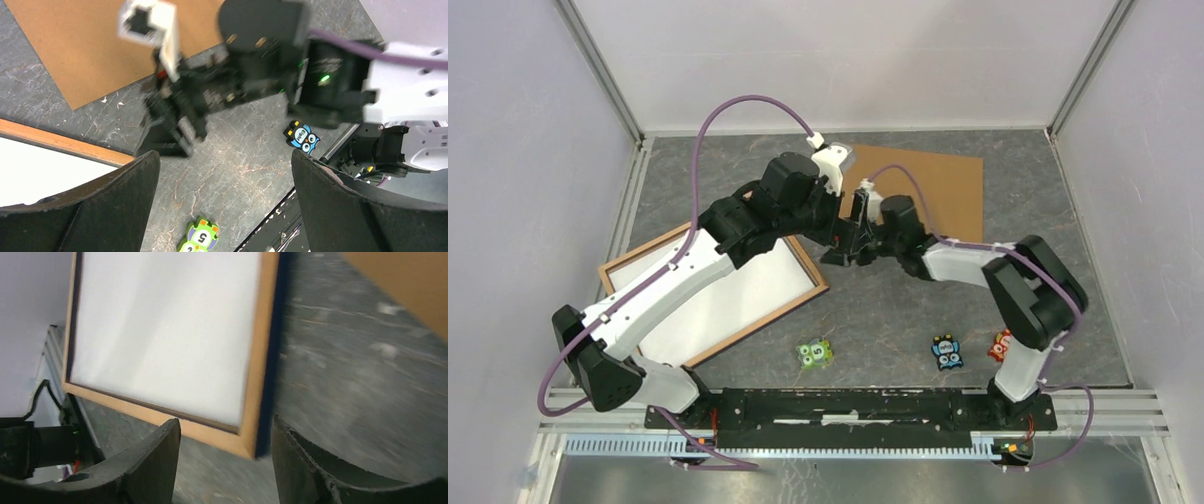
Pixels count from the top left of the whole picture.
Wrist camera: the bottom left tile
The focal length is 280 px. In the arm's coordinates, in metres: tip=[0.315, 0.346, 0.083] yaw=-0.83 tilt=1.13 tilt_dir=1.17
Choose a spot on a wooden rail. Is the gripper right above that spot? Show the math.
Wooden rail: at (259, 352)
Where the gripper would land: (294, 421)
Error right in the image: about -0.016 m
Error up in the image: about 0.050 m
Image right, in the arm's axes = (cos(yaw), sin(yaw)) = (cos(-0.83), sin(-0.83)) = (0.675, -0.738)
Image up, in the arm's axes = (-sin(yaw), cos(yaw)) = (0.738, 0.675)
Move = error right * image right + error up * image up = -0.016 * (0.675, -0.738) + 0.050 * (0.738, 0.675) = (0.026, 0.046) m
Goal = tip + move = (0.315, 0.346) + (0.026, 0.046) = (0.341, 0.392) m
Length of the move = sqrt(0.026^2 + 0.046^2) = 0.053 m
Lined up (within 0.02 m)? 0.053 >= 0.02, so no
